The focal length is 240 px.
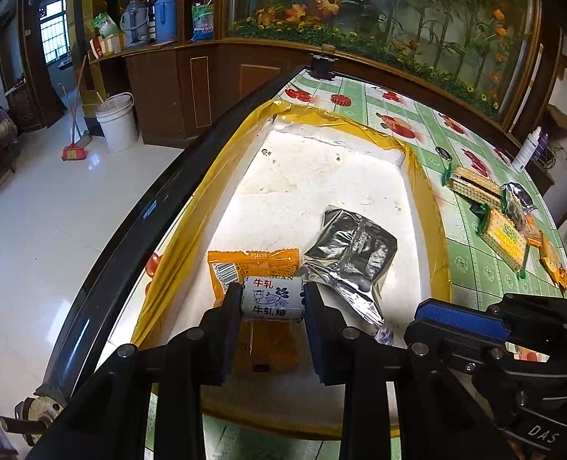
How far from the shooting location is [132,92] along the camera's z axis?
112.1 centimetres

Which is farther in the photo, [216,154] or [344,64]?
[344,64]

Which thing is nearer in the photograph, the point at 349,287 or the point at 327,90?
the point at 349,287

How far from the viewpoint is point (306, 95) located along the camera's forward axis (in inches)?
15.42

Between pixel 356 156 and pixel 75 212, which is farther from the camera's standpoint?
pixel 75 212

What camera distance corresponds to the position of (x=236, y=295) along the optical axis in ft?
0.349

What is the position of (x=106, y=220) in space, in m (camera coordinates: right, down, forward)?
(-0.977, -0.049, 1.039)

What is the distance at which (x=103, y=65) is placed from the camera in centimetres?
101.2

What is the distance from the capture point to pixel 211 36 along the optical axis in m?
0.945

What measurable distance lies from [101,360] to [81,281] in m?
1.121

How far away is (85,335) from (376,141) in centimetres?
35.1

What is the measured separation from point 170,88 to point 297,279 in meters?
1.456

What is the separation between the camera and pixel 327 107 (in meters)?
0.369

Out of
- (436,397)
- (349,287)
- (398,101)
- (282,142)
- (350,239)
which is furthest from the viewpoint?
(398,101)

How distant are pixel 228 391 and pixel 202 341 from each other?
0.069 metres

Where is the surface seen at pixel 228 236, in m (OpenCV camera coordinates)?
(-0.043, 0.005, 0.181)

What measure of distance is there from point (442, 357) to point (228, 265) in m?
0.136

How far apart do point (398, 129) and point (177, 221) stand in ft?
1.271

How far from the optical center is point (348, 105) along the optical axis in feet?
1.267

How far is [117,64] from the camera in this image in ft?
3.612

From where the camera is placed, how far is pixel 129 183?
121.7 cm

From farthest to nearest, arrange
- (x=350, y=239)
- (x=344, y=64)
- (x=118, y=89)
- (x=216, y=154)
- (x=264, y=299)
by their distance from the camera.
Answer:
1. (x=118, y=89)
2. (x=344, y=64)
3. (x=216, y=154)
4. (x=350, y=239)
5. (x=264, y=299)

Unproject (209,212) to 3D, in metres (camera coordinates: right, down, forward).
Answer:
(-0.054, -0.013, 0.165)
